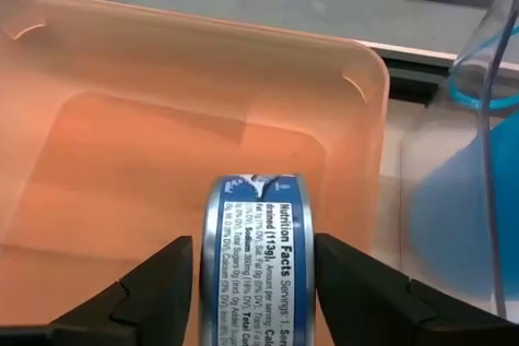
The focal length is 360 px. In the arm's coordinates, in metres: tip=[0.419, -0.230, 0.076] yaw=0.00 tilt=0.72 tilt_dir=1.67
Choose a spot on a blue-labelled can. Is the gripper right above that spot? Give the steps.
Blue-labelled can: at (258, 277)
Where the gripper would land: (260, 253)
Gap right in the image ~ -0.001 m
Gap up in the image ~ -0.008 m
Image right, in the arm's axes = (cos(yaw), sin(yaw)) = (cos(0.00), sin(0.00)) = (1.000, 0.000)
Image up, in the arm's axes = (-sin(yaw), cos(yaw)) = (0.000, 1.000)
Move = gap right * image right + gap up * image up = -0.001 * (1.000, 0.000) + (-0.008) * (0.000, 1.000) = (-0.001, -0.008) m
Target = tip + move = (0.419, -0.230) + (-0.001, -0.008) = (0.418, -0.238) m
Length of the move = sqrt((-0.001)**2 + (-0.008)**2) = 0.008 m
Lined up (within 0.02 m)? 0.008 < 0.02, so yes
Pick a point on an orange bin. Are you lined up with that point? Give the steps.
Orange bin: at (77, 143)
Where the gripper would land: (260, 253)
Gap right in the image ~ -0.106 m
Gap up in the image ~ 0.082 m
Image right, in the arm's axes = (cos(yaw), sin(yaw)) = (cos(0.00), sin(0.00)) = (1.000, 0.000)
Image up, in the arm's axes = (-sin(yaw), cos(yaw)) = (0.000, 1.000)
Move = gap right * image right + gap up * image up = -0.106 * (1.000, 0.000) + 0.082 * (0.000, 1.000) = (-0.106, 0.082) m
Target = tip + move = (0.419, -0.230) + (-0.106, 0.082) = (0.313, -0.148) m
Length of the move = sqrt((-0.106)**2 + 0.082**2) = 0.134 m
Lined up (within 0.02 m)? 0.134 >= 0.02, so no
